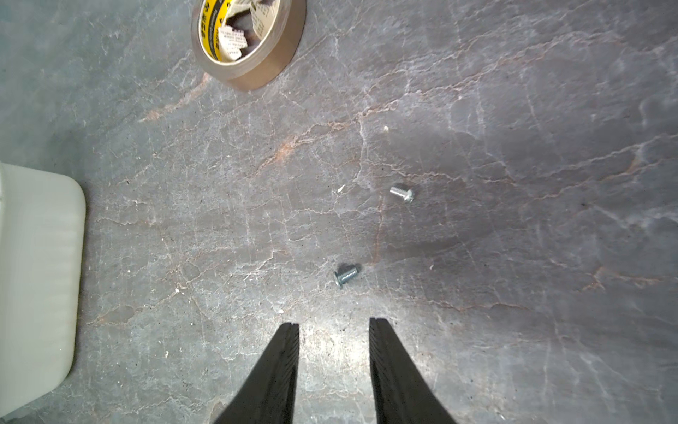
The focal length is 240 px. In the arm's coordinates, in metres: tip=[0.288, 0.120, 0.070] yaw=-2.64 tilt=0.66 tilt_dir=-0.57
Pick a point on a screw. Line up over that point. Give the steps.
Screw: at (342, 277)
Where the gripper would land: (369, 299)
Offset right in the picture ≈ -0.016 m
Offset up in the picture ≈ 0.013 m
Picture right, in the arm's axes = (cos(yaw), sin(yaw)) = (cos(-2.64), sin(-2.64)) = (-0.877, -0.481)
Picture up, in the arm's axes = (-sin(yaw), cos(yaw)) = (0.481, -0.877)
Move = offset right * picture right + offset up * picture up = -0.016 * (-0.877, -0.481) + 0.013 * (0.481, -0.877) = (0.020, -0.004) m
Goal = tip + move = (0.288, 0.120) + (0.020, -0.004) = (0.308, 0.116) m
Distance to move = sqrt(0.020^2 + (-0.004)^2) = 0.02040 m
Lined up already (within 0.02 m)? 0.02040 >= 0.02, so no
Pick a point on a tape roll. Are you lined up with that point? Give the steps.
Tape roll: at (248, 72)
Where the gripper would land: (369, 299)
Offset right in the picture ≈ -0.087 m
Offset up in the picture ≈ 0.153 m
Picture right, in the arm's axes = (cos(yaw), sin(yaw)) = (cos(-2.64), sin(-2.64)) = (-0.877, -0.481)
Picture up, in the arm's axes = (-sin(yaw), cos(yaw)) = (0.481, -0.877)
Move = offset right * picture right + offset up * picture up = -0.087 * (-0.877, -0.481) + 0.153 * (0.481, -0.877) = (0.150, -0.092) m
Goal = tip + move = (0.288, 0.120) + (0.150, -0.092) = (0.438, 0.028) m
Distance to move = sqrt(0.150^2 + (-0.092)^2) = 0.176 m
Lined up (within 0.02 m)? 0.176 >= 0.02, so no
